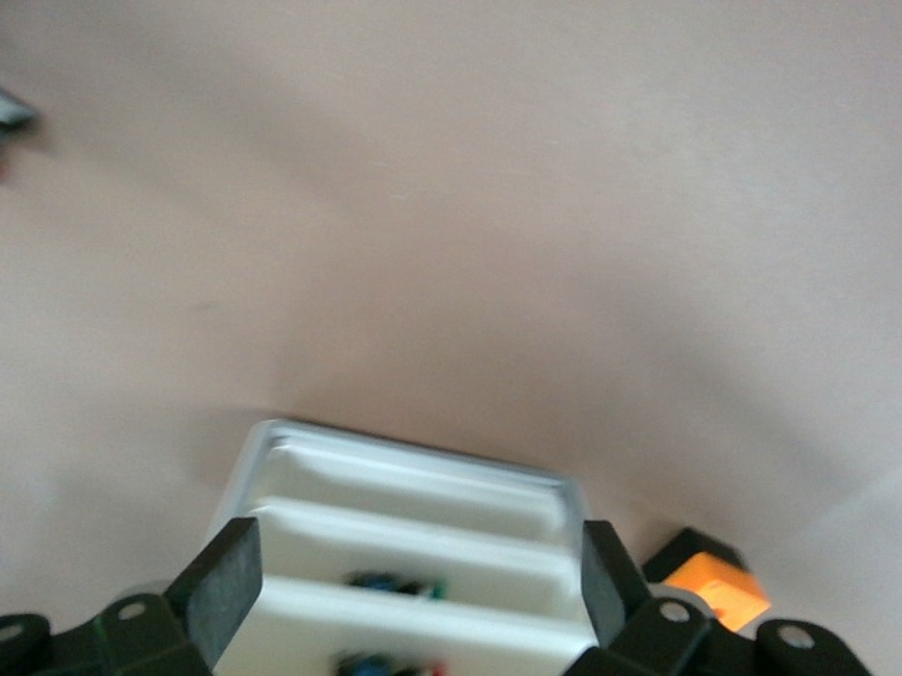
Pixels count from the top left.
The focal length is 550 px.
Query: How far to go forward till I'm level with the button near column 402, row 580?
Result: 258 mm
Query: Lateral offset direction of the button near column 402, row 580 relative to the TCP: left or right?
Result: Left
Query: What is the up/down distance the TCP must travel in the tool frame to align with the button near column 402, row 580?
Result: Down 150 mm
